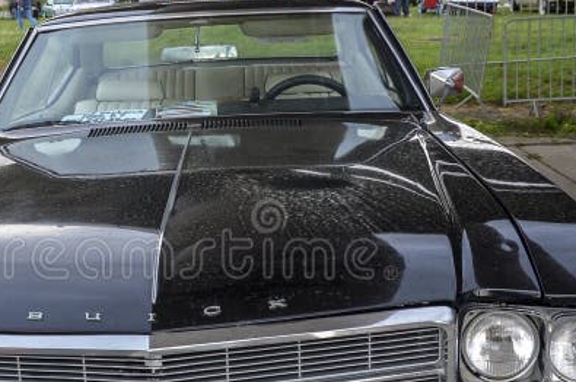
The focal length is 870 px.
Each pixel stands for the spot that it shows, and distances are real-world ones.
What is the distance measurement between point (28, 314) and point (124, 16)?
1962mm

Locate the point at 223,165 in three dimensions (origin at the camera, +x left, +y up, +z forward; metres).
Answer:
(0.20, 0.08, 2.73)

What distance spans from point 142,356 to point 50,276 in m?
0.34

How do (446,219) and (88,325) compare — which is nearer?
(88,325)

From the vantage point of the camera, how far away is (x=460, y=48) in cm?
1162

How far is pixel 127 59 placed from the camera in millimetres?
3519

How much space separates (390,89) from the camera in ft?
11.4

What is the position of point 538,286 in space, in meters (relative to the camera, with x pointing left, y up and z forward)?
(-0.59, -0.23, 2.15)

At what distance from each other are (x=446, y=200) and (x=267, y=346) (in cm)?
79

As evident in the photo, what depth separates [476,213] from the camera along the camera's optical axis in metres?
2.44

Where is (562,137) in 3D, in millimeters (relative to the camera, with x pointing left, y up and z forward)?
(-2638, 506, 8935)

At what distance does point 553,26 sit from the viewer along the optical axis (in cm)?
1108

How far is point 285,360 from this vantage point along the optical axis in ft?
6.55

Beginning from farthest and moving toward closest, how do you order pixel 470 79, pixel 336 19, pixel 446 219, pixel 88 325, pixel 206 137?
pixel 470 79 > pixel 336 19 > pixel 206 137 > pixel 446 219 > pixel 88 325

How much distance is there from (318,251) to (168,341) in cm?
45

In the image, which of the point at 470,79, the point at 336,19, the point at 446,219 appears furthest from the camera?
the point at 470,79

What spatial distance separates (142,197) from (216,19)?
137 centimetres

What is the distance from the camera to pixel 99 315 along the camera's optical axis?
6.36ft

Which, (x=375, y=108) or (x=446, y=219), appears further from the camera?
(x=375, y=108)

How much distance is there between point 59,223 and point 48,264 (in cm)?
24

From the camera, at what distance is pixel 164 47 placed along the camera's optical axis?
355 centimetres

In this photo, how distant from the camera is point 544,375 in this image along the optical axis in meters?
2.19
